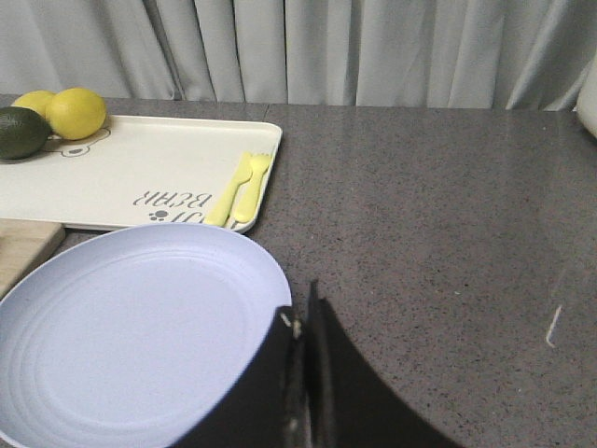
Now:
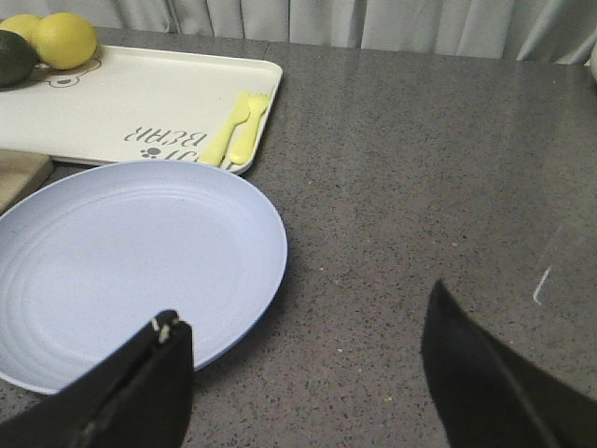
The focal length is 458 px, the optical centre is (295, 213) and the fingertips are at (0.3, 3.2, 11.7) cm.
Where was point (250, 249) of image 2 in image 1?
[256, 306]
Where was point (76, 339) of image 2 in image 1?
[87, 404]
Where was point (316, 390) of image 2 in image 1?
out of view
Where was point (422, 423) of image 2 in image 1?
out of view
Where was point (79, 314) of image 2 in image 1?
[91, 379]
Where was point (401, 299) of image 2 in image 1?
[407, 350]
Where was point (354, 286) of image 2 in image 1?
[360, 339]
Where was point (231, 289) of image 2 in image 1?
[238, 347]
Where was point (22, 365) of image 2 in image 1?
[35, 433]
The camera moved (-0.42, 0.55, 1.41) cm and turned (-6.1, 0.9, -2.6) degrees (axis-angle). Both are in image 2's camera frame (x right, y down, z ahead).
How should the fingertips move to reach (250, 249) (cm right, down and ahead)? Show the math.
Match in image 1: (256, 306)
Lens distortion: small
Corrected for the turn = (256, 306) rotated by (6.1, -0.9, 2.6) degrees = (246, 254)
Shift in y = 254 - 249 = 5 px, too small to triangulate
Depth by eye ~ 36.9 cm
Right of the camera = (x - centre x) * depth / focal length = (250 - 295) * 36.9 / 458 = -3.6 cm
Down from the camera = (y - centre y) * depth / focal length = (249 - 213) * 36.9 / 458 = 2.9 cm
Offset = (right, down, depth) - fingertips = (-3.6, 2.9, 36.9) - (0.3, 3.2, 11.7) = (-3.9, -0.3, 25.2) cm
Would the fingertips close on that exact spot? no
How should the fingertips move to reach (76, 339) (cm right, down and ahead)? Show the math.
Match in image 1: (87, 404)
Lens distortion: small
Corrected for the turn = (87, 404) rotated by (6.1, -0.9, 2.6) degrees = (79, 341)
Shift in x = 79 - 76 = 3 px, too small to triangulate
Depth by eye ~ 31.5 cm
Right of the camera ~ -14.9 cm
Down from the camera ~ 8.6 cm
Offset = (right, down, depth) - fingertips = (-14.9, 8.6, 31.5) - (0.3, 3.2, 11.7) = (-15.2, 5.4, 19.8) cm
Would the fingertips close on that exact spot? no
